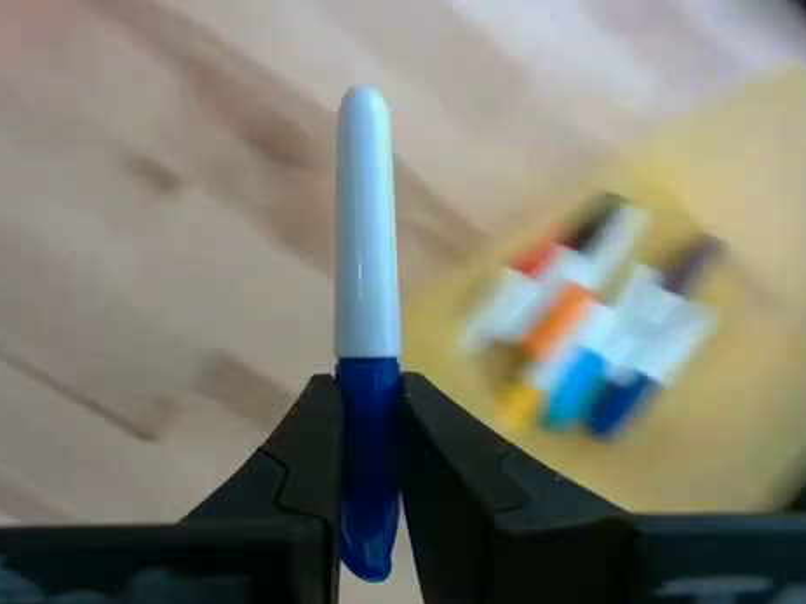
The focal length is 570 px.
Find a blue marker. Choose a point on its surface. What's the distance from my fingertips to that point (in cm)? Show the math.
Where the fingertips would meet: pixel (381, 409), depth ≈ 10.9 cm
Blue marker: pixel (368, 302), depth ≈ 10.0 cm
Forward = object depth − fingertip depth = 10.0 − 10.9 = -0.9 cm
Right of the fingertips ≈ -0.3 cm
Down from the fingertips ≈ -2.0 cm
Straight-line distance = √(forward² + right² + down²) = √((-0.9)² + (-0.3)² + (-2.0)²) = 2.2 cm
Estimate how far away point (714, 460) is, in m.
0.278
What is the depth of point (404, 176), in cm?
23.6
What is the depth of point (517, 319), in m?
0.239
